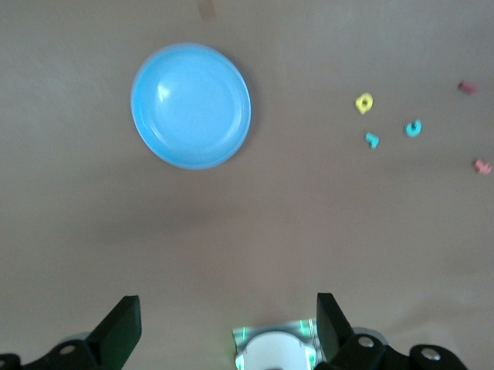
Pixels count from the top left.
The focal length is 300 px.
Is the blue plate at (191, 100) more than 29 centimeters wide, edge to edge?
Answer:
no
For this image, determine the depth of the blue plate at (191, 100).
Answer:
50.7 centimeters, roughly.
